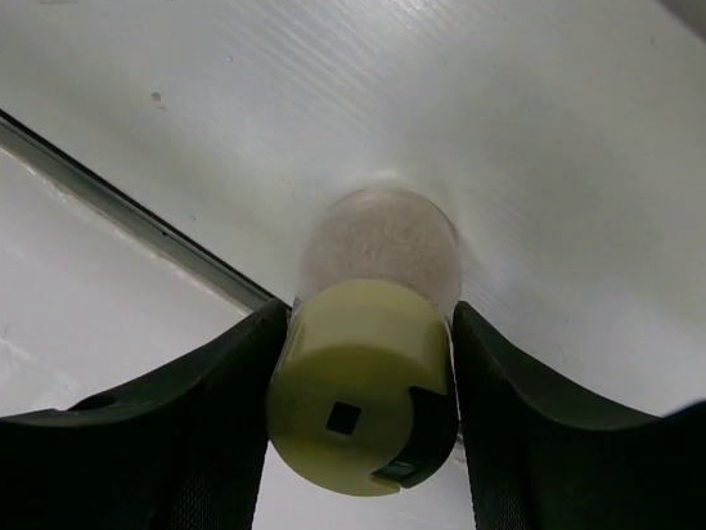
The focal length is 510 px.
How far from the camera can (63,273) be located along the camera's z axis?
0.24 meters

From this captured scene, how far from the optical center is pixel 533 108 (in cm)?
18.5

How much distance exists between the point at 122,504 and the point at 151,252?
0.18 metres

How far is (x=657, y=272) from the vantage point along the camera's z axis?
0.662 feet

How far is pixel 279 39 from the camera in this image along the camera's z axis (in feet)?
0.62

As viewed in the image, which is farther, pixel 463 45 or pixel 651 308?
pixel 651 308

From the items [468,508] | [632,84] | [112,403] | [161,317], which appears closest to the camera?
[112,403]

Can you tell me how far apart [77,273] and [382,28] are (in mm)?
173

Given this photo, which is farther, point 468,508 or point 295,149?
point 468,508

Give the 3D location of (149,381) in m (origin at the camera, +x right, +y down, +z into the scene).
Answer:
(-0.035, 0.020, 0.091)

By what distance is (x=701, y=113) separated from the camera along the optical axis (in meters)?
0.18

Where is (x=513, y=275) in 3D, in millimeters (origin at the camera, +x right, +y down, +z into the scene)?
(69, 5, 212)

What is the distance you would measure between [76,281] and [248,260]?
0.269 feet

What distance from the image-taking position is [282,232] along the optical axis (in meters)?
0.22

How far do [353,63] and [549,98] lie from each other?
7.5 cm

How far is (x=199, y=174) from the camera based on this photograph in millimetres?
216

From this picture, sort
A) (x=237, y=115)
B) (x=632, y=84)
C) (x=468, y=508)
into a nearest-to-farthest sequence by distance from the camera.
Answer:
(x=632, y=84) → (x=237, y=115) → (x=468, y=508)

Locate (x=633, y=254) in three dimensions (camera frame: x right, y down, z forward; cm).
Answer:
(11.6, -0.4, 20.0)

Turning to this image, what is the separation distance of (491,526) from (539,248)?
136 mm

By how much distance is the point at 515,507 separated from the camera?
7.6cm

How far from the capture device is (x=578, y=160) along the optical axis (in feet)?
0.62

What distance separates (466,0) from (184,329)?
0.606ft

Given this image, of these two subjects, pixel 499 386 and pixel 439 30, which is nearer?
pixel 499 386
